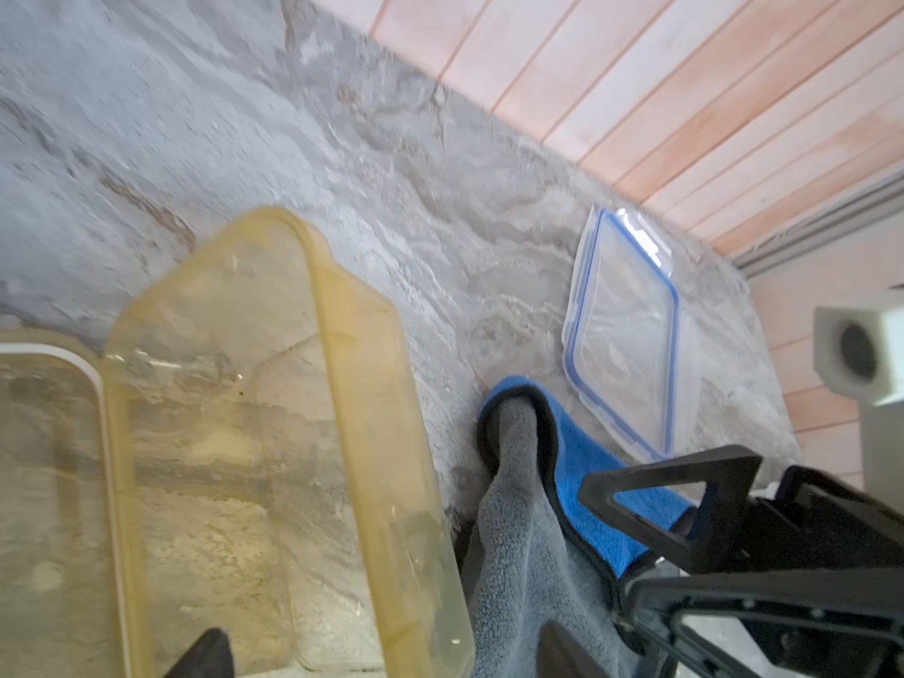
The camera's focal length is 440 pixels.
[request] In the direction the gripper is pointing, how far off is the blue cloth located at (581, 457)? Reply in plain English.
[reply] The along-axis distance from the fingertips to the blue cloth located at (581, 457) works out to 16.9 cm.
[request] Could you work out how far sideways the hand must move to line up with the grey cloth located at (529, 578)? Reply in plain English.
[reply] The lateral move that lines the hand up with the grey cloth located at (529, 578) is 7.9 cm to the right.
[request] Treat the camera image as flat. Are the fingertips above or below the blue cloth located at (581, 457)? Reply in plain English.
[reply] In the camera image, the fingertips are below the blue cloth located at (581, 457).
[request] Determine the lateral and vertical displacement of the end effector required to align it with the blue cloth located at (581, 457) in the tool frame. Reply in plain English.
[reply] The alignment correction needed for the blue cloth located at (581, 457) in gripper coordinates is 12.4 cm to the right and 6.9 cm down.
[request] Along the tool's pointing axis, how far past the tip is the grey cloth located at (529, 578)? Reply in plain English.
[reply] The along-axis distance from the fingertips to the grey cloth located at (529, 578) works out to 11.2 cm.
